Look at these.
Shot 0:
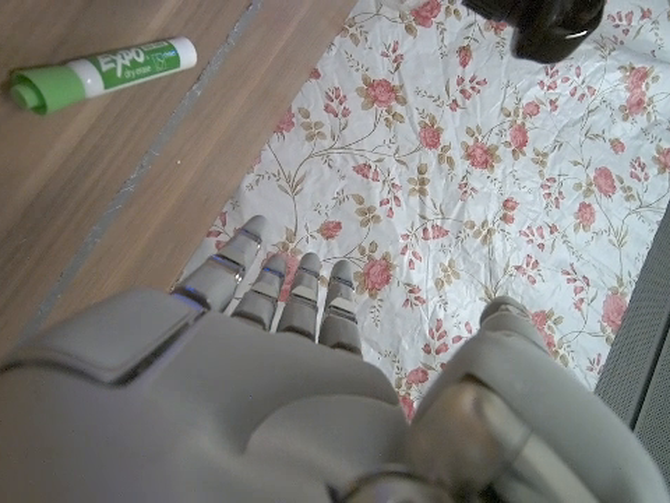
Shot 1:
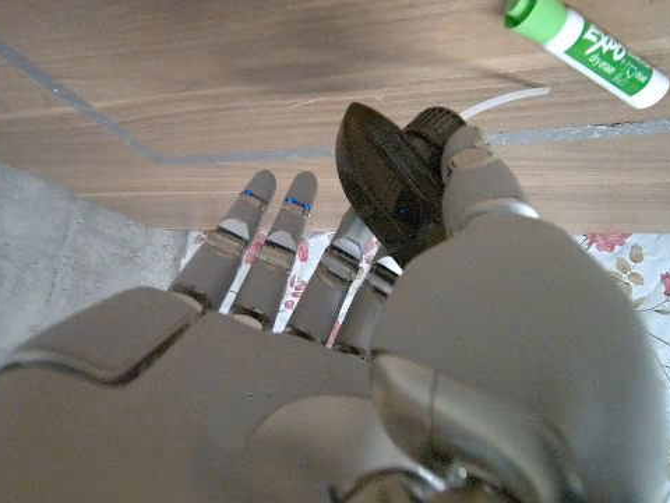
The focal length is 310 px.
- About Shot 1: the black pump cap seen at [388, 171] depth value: 12.3 centimetres
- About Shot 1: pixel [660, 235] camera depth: 46.5 centimetres
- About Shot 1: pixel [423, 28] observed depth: 17.9 centimetres
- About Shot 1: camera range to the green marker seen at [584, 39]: 16.4 centimetres
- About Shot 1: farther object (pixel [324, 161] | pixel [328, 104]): pixel [324, 161]
